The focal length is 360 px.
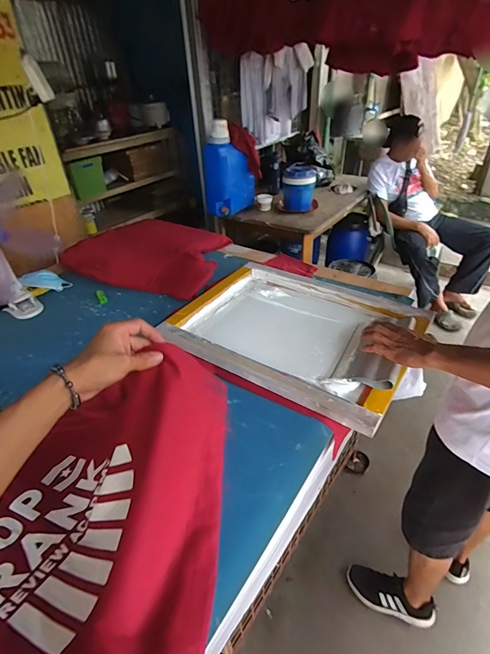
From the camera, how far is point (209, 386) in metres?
0.504

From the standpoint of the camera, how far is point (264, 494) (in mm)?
605

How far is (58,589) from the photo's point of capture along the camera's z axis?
444 millimetres

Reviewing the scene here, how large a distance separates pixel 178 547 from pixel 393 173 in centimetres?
250.5

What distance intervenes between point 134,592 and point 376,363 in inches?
25.34

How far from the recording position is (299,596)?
1.223 m

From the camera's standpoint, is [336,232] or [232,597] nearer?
[232,597]

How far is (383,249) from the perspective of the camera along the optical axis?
2.508 meters

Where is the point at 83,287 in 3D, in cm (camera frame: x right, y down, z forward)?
(-53.3, -12.8, 119.8)

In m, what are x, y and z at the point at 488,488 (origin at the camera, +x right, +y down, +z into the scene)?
(0.531, 0.354, 0.777)

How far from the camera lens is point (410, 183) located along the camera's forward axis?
7.688ft

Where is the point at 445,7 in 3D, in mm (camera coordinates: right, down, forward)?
(708, -1122, 1346)

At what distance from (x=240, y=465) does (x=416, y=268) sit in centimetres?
199.4

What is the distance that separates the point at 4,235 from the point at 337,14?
1.576 m

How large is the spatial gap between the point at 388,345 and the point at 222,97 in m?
2.061

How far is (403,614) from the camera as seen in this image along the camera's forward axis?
1099 millimetres

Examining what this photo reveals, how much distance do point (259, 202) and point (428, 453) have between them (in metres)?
1.718

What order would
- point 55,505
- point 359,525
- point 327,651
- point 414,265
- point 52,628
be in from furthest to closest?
point 414,265 > point 359,525 > point 327,651 > point 55,505 > point 52,628

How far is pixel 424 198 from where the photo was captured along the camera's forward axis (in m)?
2.350

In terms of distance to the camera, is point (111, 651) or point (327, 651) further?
point (327, 651)

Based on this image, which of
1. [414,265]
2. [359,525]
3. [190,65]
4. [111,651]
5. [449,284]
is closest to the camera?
[111,651]

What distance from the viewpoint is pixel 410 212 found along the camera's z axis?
234.1 centimetres

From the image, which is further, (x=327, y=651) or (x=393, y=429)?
(x=393, y=429)
